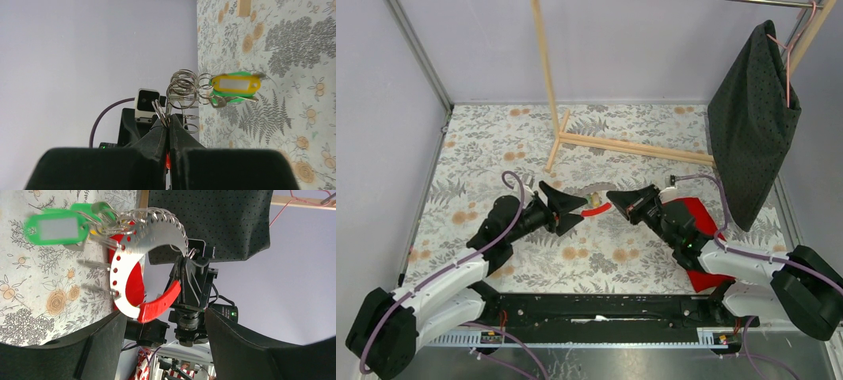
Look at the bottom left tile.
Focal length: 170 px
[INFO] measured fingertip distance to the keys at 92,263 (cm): 27
